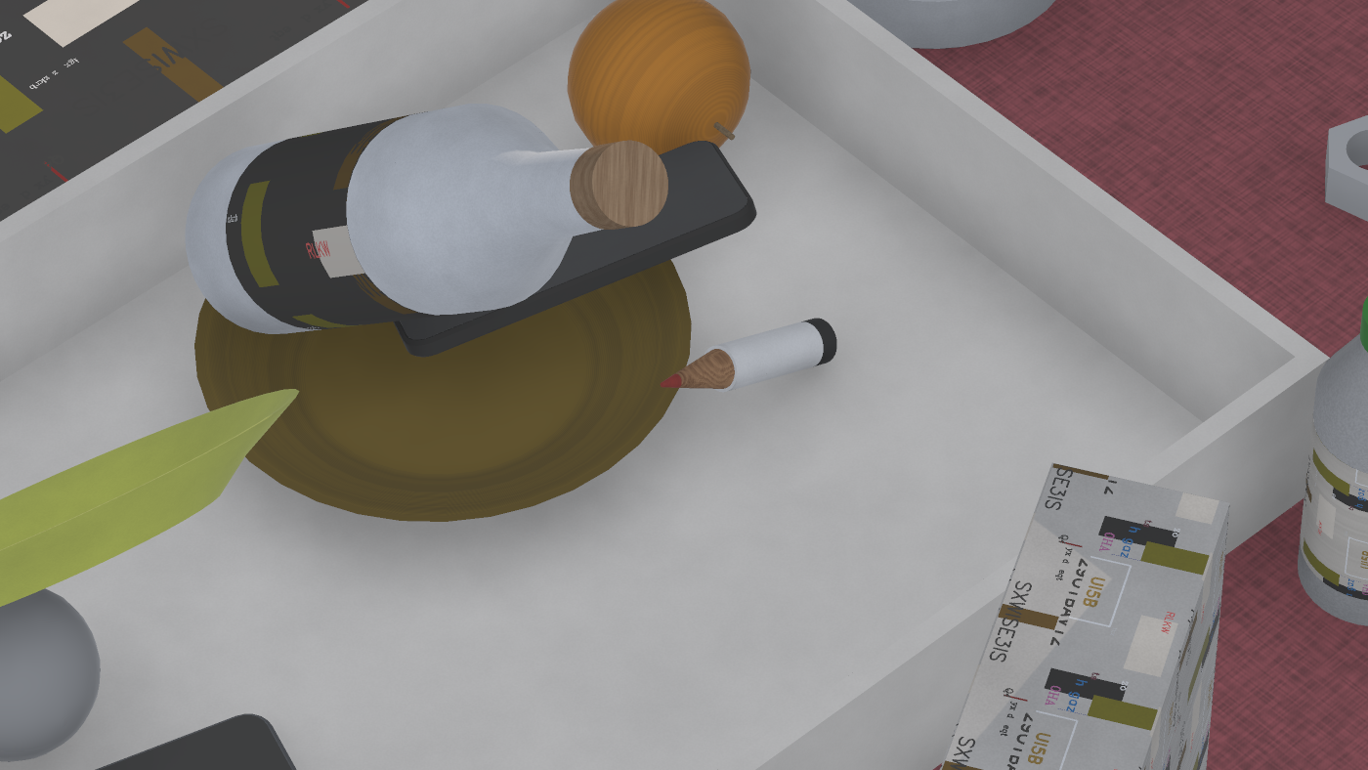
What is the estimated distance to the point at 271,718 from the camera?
1906 mm

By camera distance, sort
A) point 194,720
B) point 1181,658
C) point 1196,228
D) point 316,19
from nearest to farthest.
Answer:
1. point 1181,658
2. point 194,720
3. point 1196,228
4. point 316,19

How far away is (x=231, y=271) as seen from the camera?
6.487 ft

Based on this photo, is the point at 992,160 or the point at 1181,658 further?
the point at 992,160

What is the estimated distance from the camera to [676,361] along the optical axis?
199.3 centimetres

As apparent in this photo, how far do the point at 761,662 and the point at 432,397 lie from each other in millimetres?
186

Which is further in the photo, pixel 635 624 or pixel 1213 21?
pixel 1213 21

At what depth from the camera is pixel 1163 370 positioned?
200.0cm

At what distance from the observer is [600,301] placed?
2.04 metres

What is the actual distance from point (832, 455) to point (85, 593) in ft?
0.97

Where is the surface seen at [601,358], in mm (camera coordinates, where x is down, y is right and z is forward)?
(-11, -33, 2018)

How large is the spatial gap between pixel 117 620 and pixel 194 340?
147mm

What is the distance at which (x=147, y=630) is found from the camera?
1.94 m

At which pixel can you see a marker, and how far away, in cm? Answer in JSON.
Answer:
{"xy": [759, 357], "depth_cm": 198.1}

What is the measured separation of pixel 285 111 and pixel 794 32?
21.1cm

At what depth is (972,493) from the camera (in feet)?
6.48

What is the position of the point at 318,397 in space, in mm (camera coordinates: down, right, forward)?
(5, -145, 2010)

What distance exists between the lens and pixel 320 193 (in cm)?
189.9
